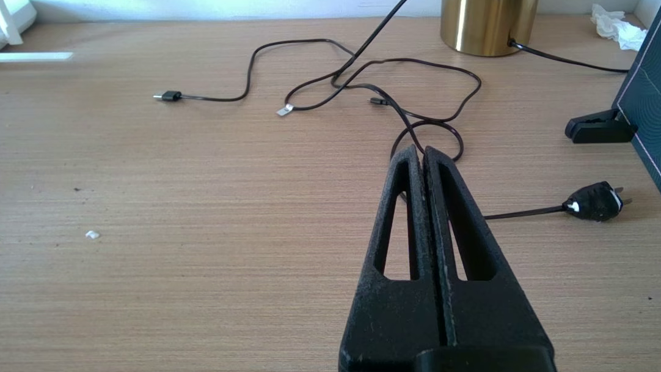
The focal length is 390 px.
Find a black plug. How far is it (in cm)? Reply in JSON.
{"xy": [594, 204], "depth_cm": 32.2}
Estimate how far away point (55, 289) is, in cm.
29.2
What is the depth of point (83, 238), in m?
0.323
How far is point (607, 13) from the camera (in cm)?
51.8
